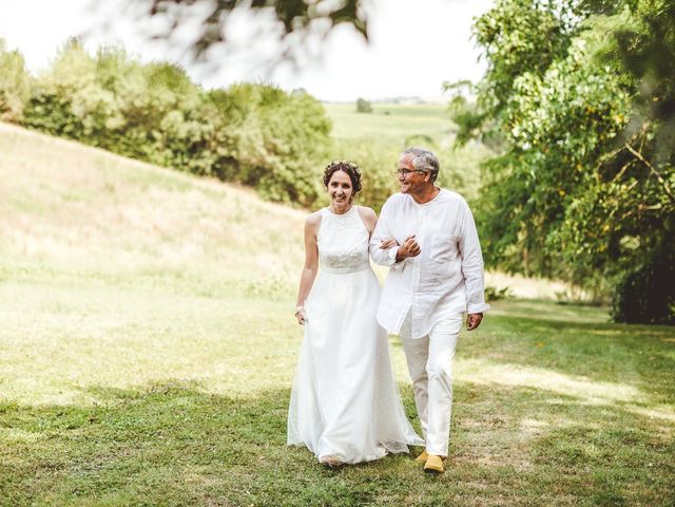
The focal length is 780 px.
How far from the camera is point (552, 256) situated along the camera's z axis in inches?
882

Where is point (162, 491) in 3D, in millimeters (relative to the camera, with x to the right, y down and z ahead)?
(-1102, 1501, 4949)

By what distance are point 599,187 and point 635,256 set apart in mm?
3926

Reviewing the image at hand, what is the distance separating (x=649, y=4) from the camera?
479cm

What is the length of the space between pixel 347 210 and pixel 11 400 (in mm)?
3853

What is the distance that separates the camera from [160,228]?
92.1 feet

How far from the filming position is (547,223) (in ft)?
57.2

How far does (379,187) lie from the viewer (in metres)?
50.4

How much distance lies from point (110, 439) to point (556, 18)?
1396 centimetres

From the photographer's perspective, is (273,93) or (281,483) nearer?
(273,93)

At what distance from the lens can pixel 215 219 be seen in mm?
31203

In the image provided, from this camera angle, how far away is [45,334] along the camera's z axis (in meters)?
11.6

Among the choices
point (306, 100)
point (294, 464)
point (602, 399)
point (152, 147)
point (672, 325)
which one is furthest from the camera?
point (152, 147)

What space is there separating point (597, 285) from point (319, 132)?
2360 centimetres

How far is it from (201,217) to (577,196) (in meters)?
19.3

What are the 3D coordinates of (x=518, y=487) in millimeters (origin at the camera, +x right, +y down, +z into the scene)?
(1187, 1534, 5148)

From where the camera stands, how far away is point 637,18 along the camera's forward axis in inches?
191

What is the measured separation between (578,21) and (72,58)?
1508cm

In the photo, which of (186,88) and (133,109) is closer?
(186,88)

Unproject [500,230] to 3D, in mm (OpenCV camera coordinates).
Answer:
(3867, -538, 18609)

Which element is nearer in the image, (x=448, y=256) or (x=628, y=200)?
(x=448, y=256)

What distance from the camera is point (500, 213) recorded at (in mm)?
18625

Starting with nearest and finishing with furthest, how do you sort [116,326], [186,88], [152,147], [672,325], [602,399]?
1. [186,88]
2. [602,399]
3. [116,326]
4. [672,325]
5. [152,147]
